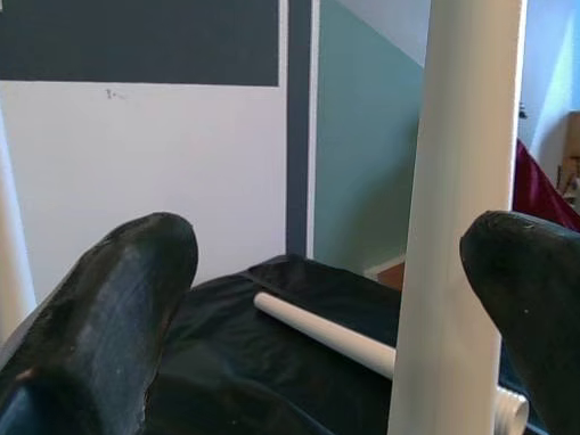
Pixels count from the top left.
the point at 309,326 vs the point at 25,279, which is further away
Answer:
point at 309,326
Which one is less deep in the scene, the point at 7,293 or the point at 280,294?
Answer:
point at 7,293
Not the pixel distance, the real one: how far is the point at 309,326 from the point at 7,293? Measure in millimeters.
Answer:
422
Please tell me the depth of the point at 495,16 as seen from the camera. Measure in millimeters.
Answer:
126
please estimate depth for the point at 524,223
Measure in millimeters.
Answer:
84
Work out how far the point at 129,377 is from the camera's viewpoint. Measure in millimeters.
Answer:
68
